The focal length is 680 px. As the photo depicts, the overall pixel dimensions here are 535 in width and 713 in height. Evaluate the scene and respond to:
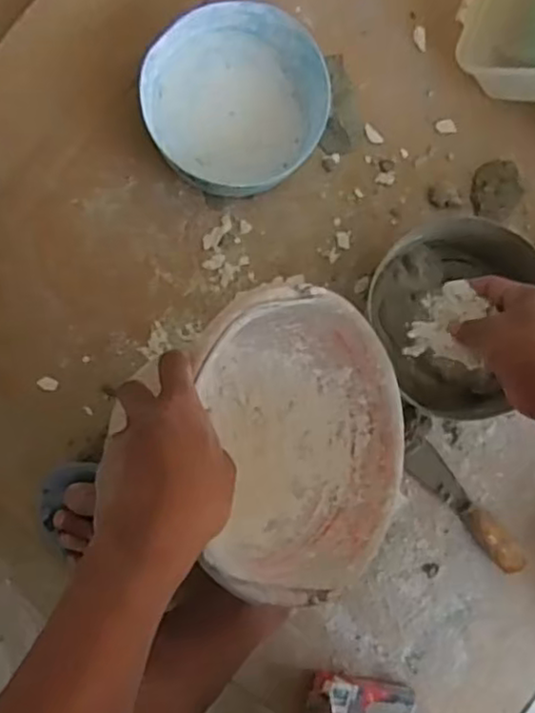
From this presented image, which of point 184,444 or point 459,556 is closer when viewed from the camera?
point 184,444

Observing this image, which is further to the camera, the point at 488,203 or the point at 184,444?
the point at 488,203

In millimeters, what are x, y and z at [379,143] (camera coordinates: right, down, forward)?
(115, -213, 712)

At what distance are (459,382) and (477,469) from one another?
97 millimetres

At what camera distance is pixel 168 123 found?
670 mm

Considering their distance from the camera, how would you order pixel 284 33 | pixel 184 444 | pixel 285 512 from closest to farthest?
pixel 184 444 < pixel 285 512 < pixel 284 33

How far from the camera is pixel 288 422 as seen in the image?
0.65 metres

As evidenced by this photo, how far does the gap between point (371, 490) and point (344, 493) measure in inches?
1.00

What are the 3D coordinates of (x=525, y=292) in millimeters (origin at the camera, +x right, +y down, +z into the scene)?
(204, -48, 537)

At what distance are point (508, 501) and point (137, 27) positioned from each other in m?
0.59

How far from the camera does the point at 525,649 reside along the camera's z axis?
0.68m

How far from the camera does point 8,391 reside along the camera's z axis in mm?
661

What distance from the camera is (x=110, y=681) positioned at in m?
0.28

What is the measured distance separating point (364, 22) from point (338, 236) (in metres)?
0.22

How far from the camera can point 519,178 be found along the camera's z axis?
2.381 feet

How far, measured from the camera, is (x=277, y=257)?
691 millimetres

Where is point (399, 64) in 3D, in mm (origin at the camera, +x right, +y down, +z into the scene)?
(135, -292, 718)

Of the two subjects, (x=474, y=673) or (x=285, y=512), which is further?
(x=474, y=673)

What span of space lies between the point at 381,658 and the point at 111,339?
418 millimetres

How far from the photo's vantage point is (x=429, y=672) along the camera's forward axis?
66.6 centimetres

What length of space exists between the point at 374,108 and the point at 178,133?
200 millimetres

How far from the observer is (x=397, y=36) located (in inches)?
28.33

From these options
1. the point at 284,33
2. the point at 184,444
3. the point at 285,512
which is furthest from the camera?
the point at 284,33
